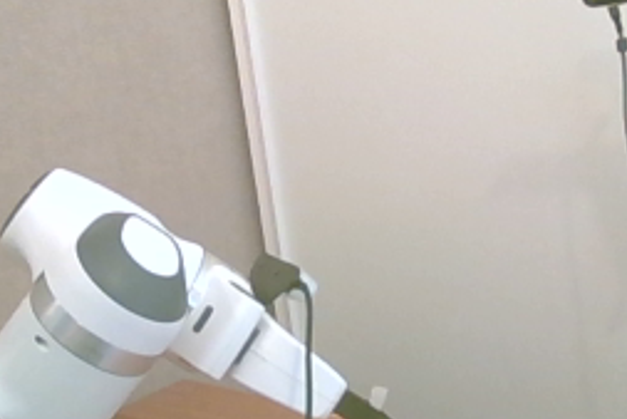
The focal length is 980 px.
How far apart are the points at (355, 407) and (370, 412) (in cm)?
1.5
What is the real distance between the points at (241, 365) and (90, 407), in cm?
11.1
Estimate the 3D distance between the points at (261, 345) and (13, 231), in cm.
18.9
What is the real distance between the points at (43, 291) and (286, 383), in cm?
17.8
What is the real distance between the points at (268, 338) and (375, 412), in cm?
15.5
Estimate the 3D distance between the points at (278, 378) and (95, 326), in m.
0.14
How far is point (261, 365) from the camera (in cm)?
68.8
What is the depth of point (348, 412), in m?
0.79
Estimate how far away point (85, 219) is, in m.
0.66
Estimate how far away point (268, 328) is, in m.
0.69
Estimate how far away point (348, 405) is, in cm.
79.0
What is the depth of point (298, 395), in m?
0.69
